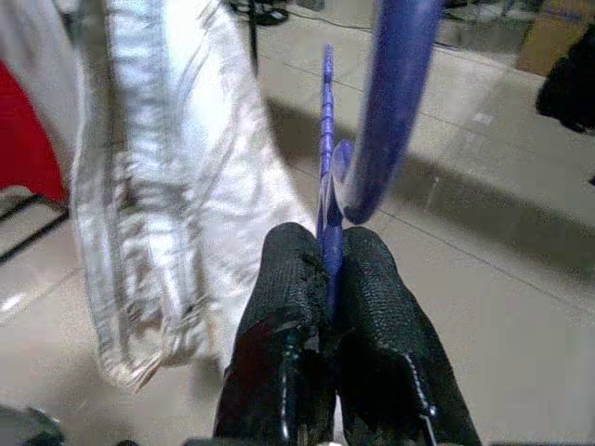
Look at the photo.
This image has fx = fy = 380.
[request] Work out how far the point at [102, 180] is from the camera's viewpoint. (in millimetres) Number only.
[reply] 292
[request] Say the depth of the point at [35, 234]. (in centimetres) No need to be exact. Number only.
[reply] 97
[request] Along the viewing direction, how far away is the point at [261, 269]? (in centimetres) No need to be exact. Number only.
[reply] 8
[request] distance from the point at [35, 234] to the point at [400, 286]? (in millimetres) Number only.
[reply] 1132
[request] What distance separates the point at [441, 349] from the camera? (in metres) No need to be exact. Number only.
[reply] 0.06
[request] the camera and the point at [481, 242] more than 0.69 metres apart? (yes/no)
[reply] yes
